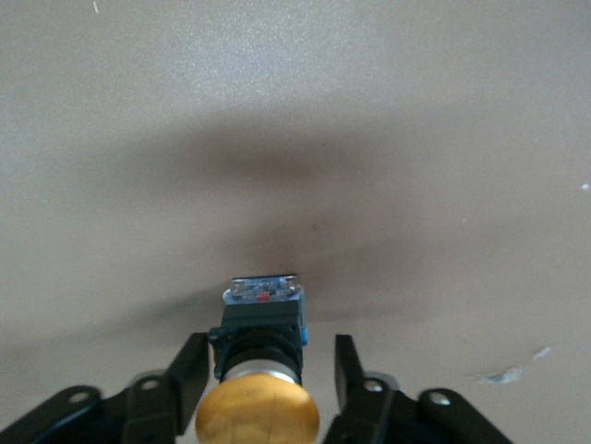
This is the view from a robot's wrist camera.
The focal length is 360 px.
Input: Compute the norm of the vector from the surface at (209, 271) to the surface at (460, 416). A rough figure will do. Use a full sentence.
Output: A string stretched from the surface at (209, 271) to the surface at (460, 416) would measure 0.12 meters.
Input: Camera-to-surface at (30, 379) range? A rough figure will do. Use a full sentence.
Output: Along the camera's viewing axis, the surface at (30, 379) is 0.19 meters out.
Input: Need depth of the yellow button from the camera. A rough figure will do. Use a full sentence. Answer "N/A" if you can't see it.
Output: The yellow button appears at a camera distance of 0.10 meters.
